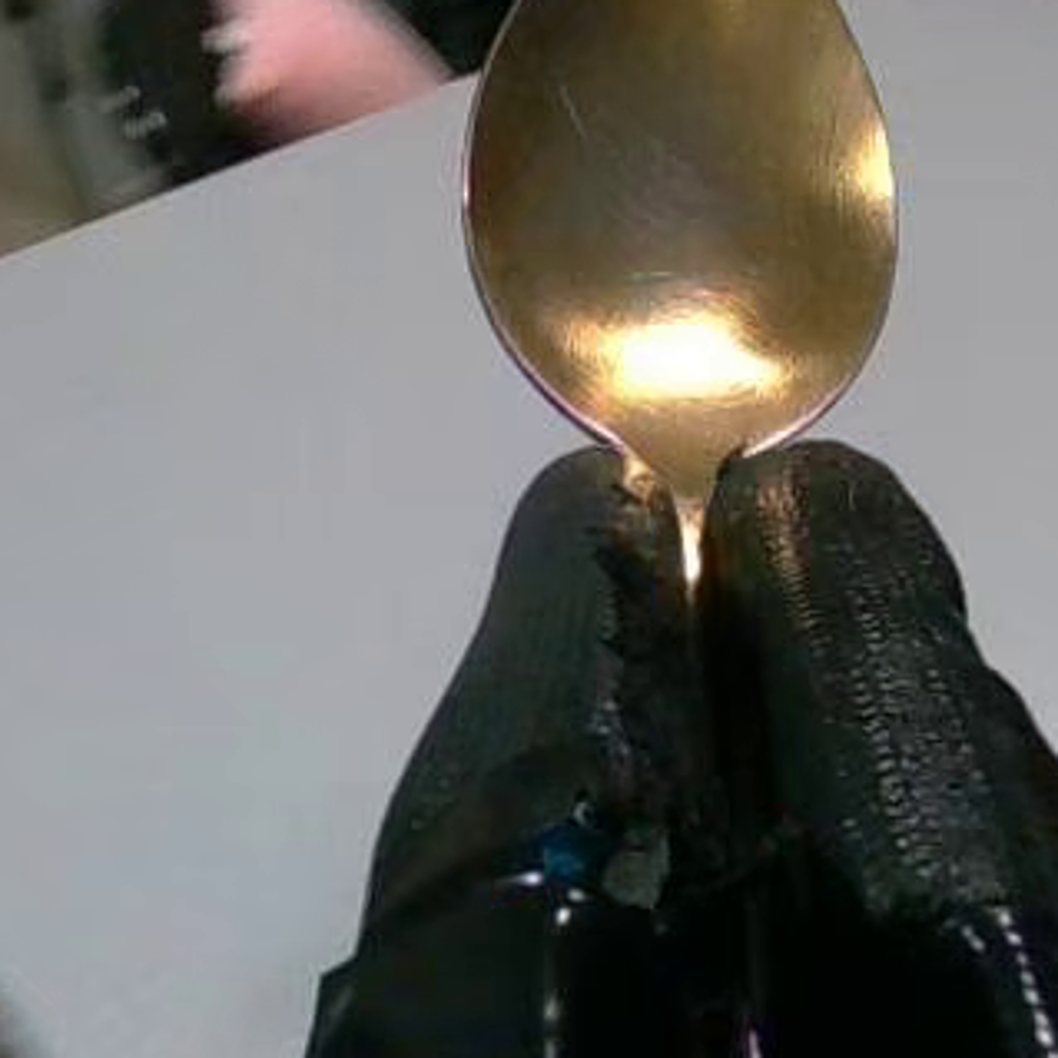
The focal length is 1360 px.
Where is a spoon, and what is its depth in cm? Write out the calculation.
Pixel: (681, 243)
Endpoints: (509, 346), (861, 60)
Size in pixels = √((861 − 509)² + (346 − 60)²) = 454 px
Real size ≈ 4.3 cm
Depth = focal length × real size ÷ size in pixels = 1360 × 4.3 ÷ 454 = 12.9 cm
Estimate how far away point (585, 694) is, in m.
0.067
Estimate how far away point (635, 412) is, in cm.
11.6
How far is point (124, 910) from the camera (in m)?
0.282
